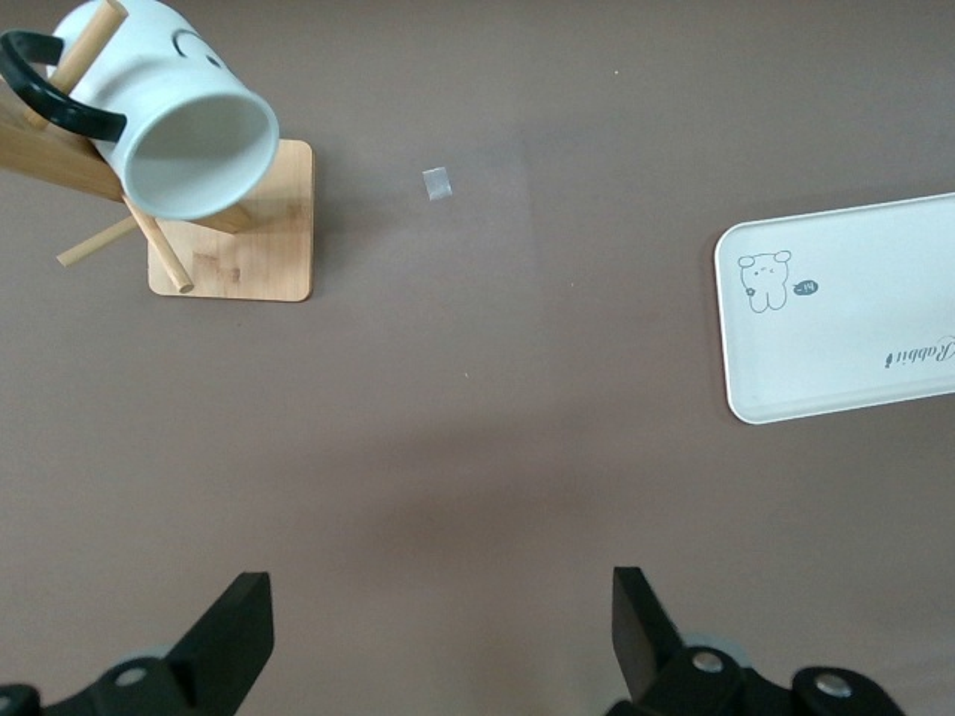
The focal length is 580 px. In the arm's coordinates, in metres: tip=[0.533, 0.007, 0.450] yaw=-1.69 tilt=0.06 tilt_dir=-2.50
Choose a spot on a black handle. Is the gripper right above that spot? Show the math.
Black handle: at (24, 48)
Spot straight below the gripper: (454, 366)
Offset right in the picture ≈ -0.187 m
Offset up in the picture ≈ 0.194 m
Picture right, in the arm's axes = (cos(yaw), sin(yaw)) = (cos(-1.69), sin(-1.69)) = (-0.119, -0.993)
Picture up, in the arm's axes = (-sin(yaw), cos(yaw)) = (0.993, -0.119)
Move = offset right * picture right + offset up * picture up = -0.187 * (-0.119, -0.993) + 0.194 * (0.993, -0.119) = (0.215, 0.163) m
New position = tip + move = (0.533, 0.007) + (0.215, 0.163) = (0.748, 0.170) m
Length of the move = sqrt(0.215^2 + 0.163^2) = 0.270 m
Lined up (within 0.02 m)? 0.270 >= 0.02, so no
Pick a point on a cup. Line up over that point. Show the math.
Cup: at (187, 140)
Spot straight below the gripper: (454, 366)
Offset right in the picture ≈ -0.134 m
Offset up in the picture ≈ 0.161 m
Picture right, in the arm's axes = (cos(yaw), sin(yaw)) = (cos(-1.69), sin(-1.69)) = (-0.119, -0.993)
Picture up, in the arm's axes = (-sin(yaw), cos(yaw)) = (0.993, -0.119)
Move = offset right * picture right + offset up * picture up = -0.134 * (-0.119, -0.993) + 0.161 * (0.993, -0.119) = (0.176, 0.114) m
New position = tip + move = (0.533, 0.007) + (0.176, 0.114) = (0.709, 0.121) m
Length of the move = sqrt(0.176^2 + 0.114^2) = 0.210 m
Already lined up (within 0.02 m)? 0.210 >= 0.02, so no
